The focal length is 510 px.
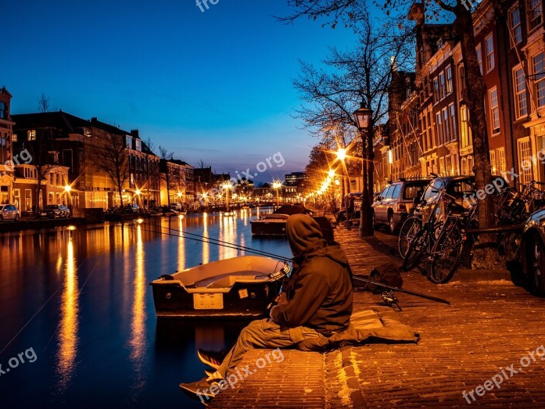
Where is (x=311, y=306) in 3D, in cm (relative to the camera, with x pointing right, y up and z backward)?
(35, -92, -463)

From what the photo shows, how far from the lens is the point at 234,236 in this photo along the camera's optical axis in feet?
90.1

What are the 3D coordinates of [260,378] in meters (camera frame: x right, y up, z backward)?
(-0.10, -1.52, -4.44)

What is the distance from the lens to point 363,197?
19.7 meters

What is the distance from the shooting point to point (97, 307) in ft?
31.0

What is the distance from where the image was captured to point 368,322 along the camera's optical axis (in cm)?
567

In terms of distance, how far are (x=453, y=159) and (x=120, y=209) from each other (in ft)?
128

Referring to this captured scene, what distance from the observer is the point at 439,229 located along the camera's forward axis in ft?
30.8

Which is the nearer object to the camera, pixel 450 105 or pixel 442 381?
pixel 442 381

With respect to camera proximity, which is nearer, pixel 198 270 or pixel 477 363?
pixel 477 363

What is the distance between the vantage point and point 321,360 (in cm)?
494

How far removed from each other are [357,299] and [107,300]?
5037 mm

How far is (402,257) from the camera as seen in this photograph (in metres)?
12.3

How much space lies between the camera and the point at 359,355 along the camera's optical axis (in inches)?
199

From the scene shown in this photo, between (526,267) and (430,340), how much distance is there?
11.8 ft

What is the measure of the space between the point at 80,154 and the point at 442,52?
5771cm

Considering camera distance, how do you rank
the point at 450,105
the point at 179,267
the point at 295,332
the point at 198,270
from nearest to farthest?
the point at 295,332
the point at 198,270
the point at 179,267
the point at 450,105

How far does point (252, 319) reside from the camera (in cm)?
845

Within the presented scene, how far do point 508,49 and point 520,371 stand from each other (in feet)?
80.7

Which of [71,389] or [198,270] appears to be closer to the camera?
[71,389]

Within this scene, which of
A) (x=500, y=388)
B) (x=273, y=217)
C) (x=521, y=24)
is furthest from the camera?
(x=273, y=217)

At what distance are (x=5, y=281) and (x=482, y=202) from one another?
11267 millimetres

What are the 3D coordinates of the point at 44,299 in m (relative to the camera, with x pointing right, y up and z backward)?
(-4.62, -1.93, -10.23)
